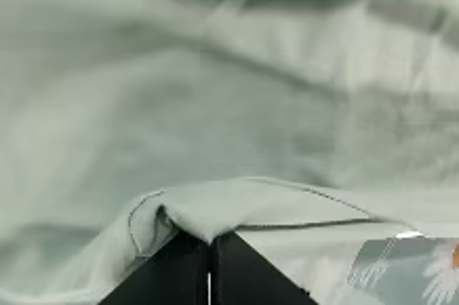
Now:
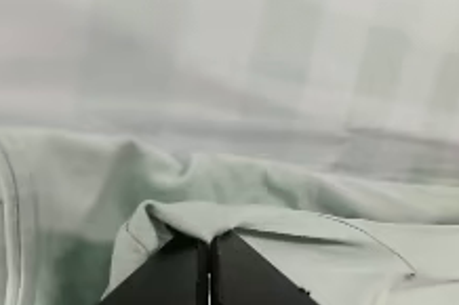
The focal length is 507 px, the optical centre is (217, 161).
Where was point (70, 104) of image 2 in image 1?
out of view
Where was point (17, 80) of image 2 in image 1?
out of view
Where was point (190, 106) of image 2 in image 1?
out of view
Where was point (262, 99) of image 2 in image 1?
out of view
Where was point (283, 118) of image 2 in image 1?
out of view
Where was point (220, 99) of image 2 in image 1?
out of view
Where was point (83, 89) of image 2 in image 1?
out of view
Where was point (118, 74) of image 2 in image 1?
out of view
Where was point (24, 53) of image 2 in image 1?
out of view
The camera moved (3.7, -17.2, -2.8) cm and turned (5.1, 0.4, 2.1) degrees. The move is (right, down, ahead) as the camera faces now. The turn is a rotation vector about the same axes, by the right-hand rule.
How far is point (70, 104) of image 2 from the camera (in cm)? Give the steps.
Match in image 1: out of view, so can't triangulate
Depth by eye ≈ 19.5 cm
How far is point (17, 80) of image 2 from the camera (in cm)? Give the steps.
Match in image 1: out of view, so can't triangulate
Depth by eye ≈ 17.9 cm
